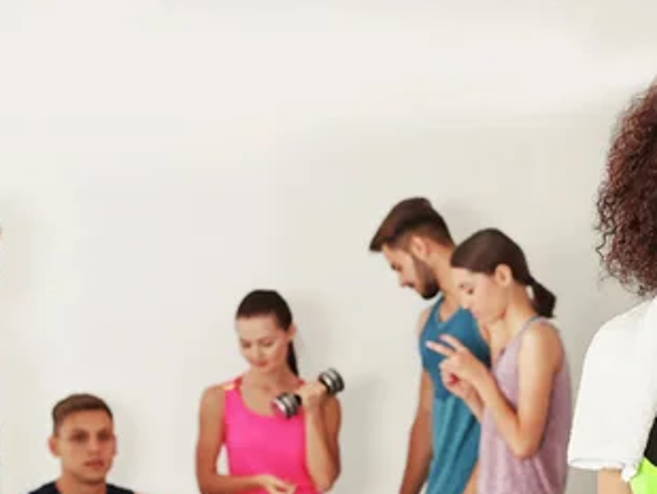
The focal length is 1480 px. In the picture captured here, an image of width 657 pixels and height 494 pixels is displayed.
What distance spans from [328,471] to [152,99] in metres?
0.92

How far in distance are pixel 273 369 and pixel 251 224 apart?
33 centimetres

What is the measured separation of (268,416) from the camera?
3.31 m

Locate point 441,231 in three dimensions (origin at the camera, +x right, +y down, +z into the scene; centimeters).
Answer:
(26, -4, 339)

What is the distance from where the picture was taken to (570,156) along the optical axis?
11.3 ft

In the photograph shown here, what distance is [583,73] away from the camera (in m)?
3.43

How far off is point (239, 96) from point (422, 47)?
0.43 metres

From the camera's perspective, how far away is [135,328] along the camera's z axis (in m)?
3.34

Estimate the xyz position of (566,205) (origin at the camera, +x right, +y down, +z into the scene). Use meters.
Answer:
(0.56, -0.10, 3.44)

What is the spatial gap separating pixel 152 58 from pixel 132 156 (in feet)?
0.73

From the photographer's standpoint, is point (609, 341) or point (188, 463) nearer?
point (609, 341)

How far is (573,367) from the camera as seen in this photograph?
3432 mm

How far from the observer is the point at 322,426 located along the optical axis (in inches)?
131

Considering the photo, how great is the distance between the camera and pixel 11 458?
128 inches

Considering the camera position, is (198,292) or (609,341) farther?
(198,292)

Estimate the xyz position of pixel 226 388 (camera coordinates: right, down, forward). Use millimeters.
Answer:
(-228, 318, 3345)

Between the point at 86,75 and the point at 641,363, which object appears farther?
the point at 86,75

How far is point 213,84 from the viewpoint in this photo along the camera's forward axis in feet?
11.0

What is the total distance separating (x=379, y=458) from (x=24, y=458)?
78cm

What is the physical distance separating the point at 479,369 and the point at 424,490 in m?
0.39

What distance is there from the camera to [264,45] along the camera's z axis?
3376 millimetres
